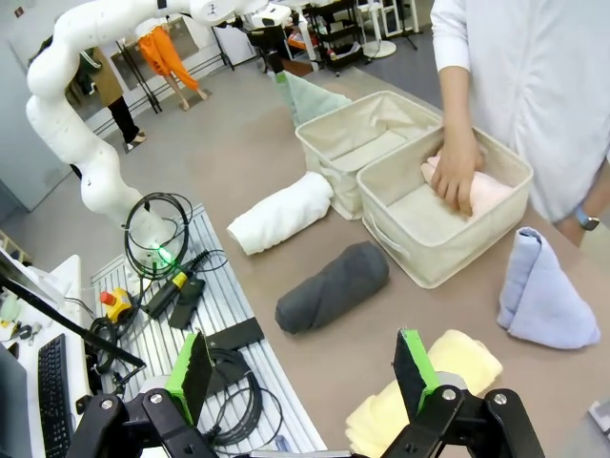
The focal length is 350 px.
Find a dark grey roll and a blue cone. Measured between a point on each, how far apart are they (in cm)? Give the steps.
Dark grey roll: at (334, 287), depth ≈ 56.6 cm
Blue cone: at (538, 287), depth ≈ 41.1 cm
Offset across the image ≈ 28.6 cm
Depth offset = 56.6 - 41.1 = 15.5 cm
Straight-line distance = √(offset across the image² + depth offset²) = √(28.6² + 15.5²) = 32.5 cm
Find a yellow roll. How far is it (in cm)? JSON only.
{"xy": [465, 362], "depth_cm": 43.7}
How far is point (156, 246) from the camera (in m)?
0.958
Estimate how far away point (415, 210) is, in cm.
70.2
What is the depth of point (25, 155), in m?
3.180
